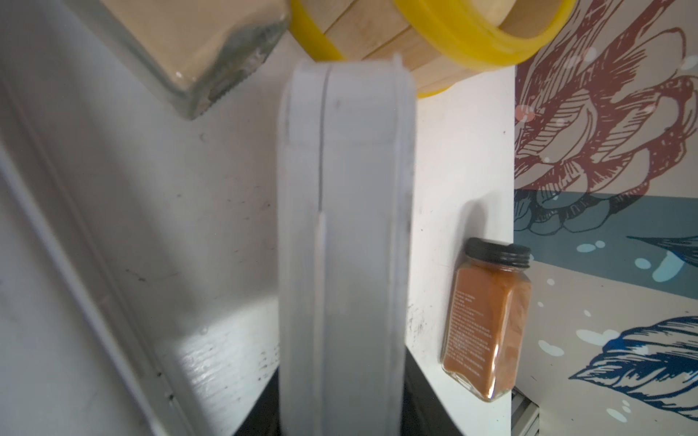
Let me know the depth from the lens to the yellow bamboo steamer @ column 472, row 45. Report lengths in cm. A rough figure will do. It's 9cm away.
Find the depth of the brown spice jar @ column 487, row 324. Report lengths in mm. Its depth is about 181mm.
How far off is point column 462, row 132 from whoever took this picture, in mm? 191mm or so.
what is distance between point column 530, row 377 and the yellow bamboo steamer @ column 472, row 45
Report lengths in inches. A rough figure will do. Around 18in, point to point.
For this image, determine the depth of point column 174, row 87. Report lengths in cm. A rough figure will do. It's 6cm away.
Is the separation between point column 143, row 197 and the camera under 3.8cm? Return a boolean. false
